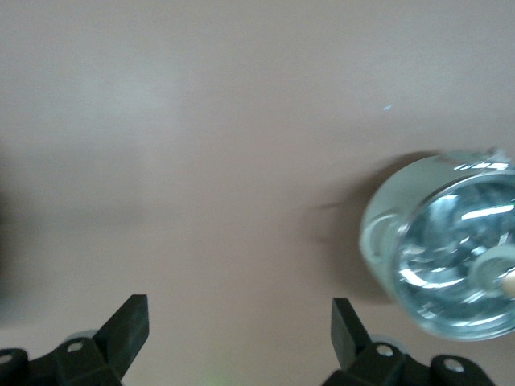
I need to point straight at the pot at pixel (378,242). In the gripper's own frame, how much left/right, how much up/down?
174 mm right, then 25 mm down
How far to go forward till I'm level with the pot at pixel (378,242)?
265 mm
